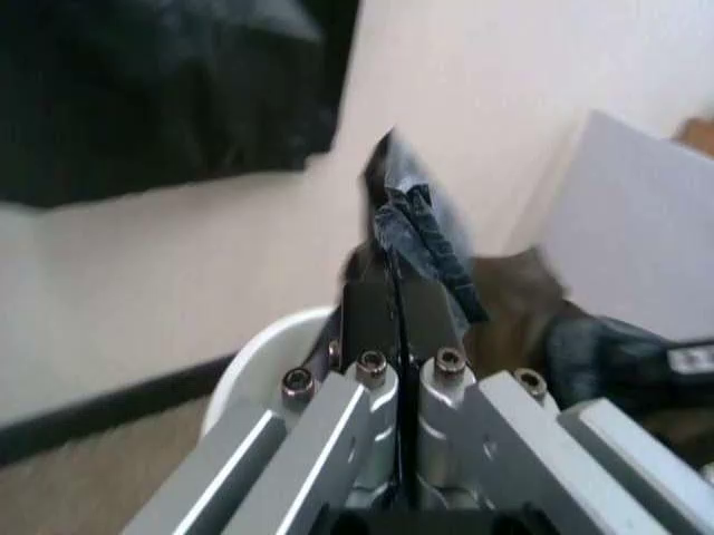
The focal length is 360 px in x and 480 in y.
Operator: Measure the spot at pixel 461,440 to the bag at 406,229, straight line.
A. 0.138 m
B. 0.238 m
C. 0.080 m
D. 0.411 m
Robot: C. 0.080 m
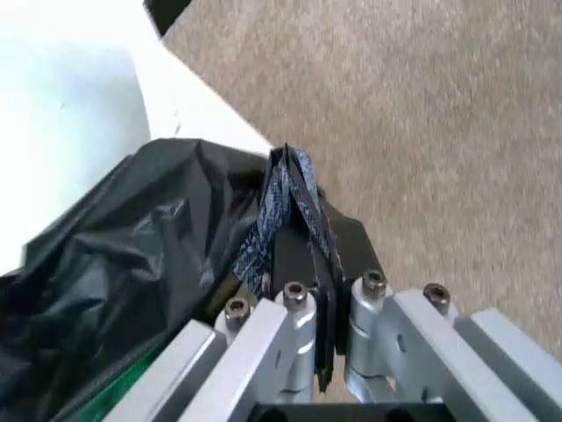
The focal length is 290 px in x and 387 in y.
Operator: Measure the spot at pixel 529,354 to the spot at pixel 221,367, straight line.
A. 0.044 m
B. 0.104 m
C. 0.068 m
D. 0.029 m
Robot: C. 0.068 m
